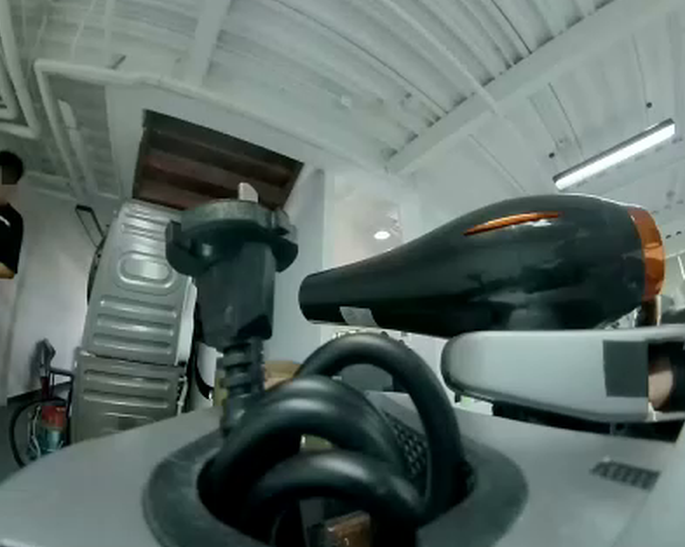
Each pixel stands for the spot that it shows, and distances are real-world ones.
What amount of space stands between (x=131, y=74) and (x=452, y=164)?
252.0cm

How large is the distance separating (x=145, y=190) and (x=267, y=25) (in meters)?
1.525

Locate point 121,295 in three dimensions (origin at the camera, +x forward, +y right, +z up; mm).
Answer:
(1058, -1081, -114)

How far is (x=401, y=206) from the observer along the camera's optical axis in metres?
2.338

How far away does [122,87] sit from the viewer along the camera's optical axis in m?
1.098

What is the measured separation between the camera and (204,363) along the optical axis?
1.793m

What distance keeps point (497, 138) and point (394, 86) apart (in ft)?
3.386

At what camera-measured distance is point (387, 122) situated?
6.084ft

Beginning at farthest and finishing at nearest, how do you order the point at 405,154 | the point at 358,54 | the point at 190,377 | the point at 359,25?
the point at 405,154 → the point at 190,377 → the point at 358,54 → the point at 359,25

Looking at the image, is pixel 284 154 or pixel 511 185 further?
pixel 511 185

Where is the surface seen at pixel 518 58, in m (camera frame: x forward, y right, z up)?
(1.262, 1.180, 1.412)

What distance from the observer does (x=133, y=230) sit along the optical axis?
1.154 meters

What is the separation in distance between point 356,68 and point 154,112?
1.429m

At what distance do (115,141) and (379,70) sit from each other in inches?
78.10

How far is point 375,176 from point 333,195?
394mm

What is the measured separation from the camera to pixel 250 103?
57.22 inches

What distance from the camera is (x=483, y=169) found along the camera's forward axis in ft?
7.447

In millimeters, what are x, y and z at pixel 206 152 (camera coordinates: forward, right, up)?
(1768, -1038, 929)

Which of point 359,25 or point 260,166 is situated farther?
point 260,166

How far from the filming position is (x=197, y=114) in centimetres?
140.3

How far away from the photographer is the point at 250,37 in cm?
117.0

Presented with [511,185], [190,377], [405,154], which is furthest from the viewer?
[511,185]

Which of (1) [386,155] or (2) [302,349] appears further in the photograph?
(1) [386,155]
